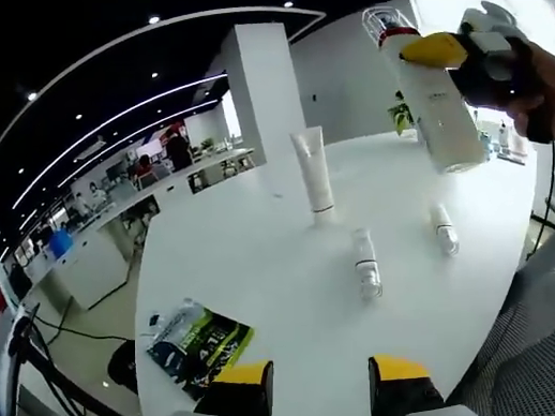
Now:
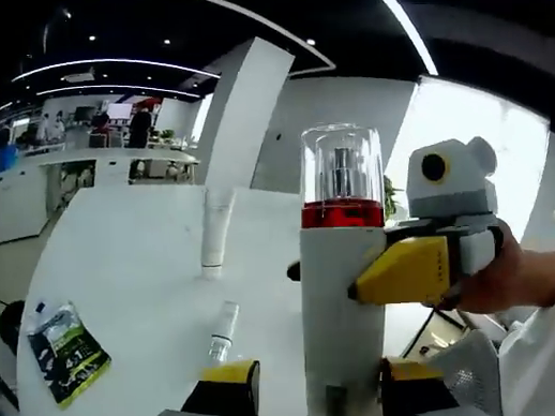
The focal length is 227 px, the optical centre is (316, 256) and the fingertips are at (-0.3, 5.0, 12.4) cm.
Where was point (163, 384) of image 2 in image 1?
[322, 329]
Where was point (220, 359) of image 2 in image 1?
[372, 282]
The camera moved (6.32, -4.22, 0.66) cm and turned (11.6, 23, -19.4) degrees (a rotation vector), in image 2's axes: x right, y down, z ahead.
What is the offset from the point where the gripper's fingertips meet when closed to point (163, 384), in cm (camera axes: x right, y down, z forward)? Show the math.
In image 1: (322, 329)
Lens distortion: too large to triangulate
Depth ≈ 18.8 cm
Right of the camera ≈ -18.0 cm
Down from the camera ≈ 15.0 cm
From the fingertips = (right, down, depth) - fingertips = (-18.0, 15.0, 18.8) - (-0.3, 5.0, 12.4) = (-17.7, 10.0, 6.4) cm
Between the fingers? no
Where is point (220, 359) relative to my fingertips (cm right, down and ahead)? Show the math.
In image 1: (372, 282)
Lens distortion: too large to triangulate
Depth ≈ 23.8 cm
Right of the camera ≈ -11.8 cm
Down from the camera ≈ 12.6 cm
From the fingertips = (right, down, depth) - fingertips = (-11.8, 12.6, 23.8) - (-0.3, 5.0, 12.4) = (-11.5, 7.6, 11.4) cm
Between the fingers? no
